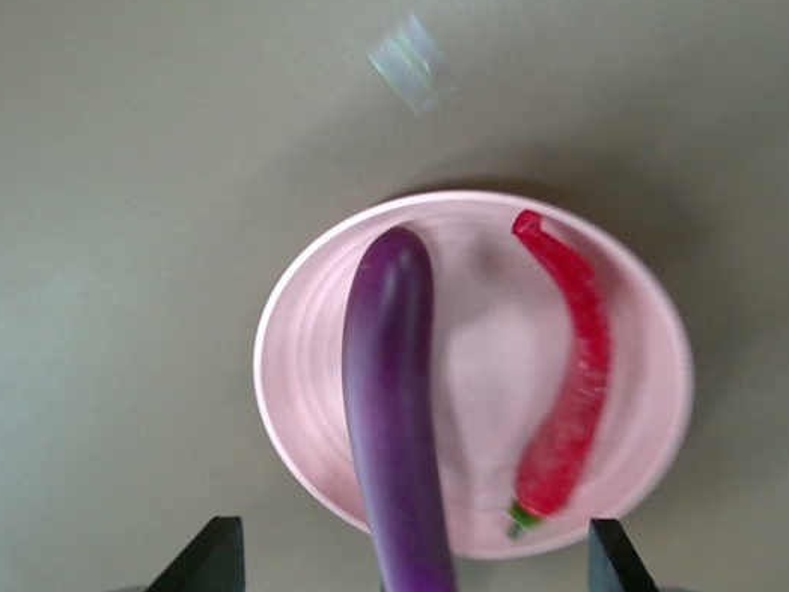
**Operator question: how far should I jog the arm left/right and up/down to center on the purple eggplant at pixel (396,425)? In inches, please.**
left by 0.6; up by 0.1

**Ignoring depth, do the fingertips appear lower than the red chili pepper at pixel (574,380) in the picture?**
Yes

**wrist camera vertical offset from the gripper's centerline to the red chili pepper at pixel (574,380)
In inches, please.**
up by 0.9

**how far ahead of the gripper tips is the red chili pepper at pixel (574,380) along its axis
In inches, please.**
4.0

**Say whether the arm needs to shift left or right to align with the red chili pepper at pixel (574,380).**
right

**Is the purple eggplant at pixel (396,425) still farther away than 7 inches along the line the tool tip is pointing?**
No

